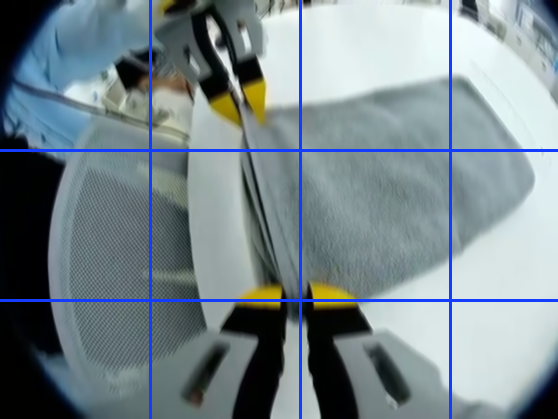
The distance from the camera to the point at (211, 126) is 25.0 centimeters.
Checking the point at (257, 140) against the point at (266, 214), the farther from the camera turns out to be the point at (257, 140).
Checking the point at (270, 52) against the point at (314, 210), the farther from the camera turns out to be the point at (270, 52).
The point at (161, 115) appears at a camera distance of 82.5 centimeters.
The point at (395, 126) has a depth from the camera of 15.3 centimeters.
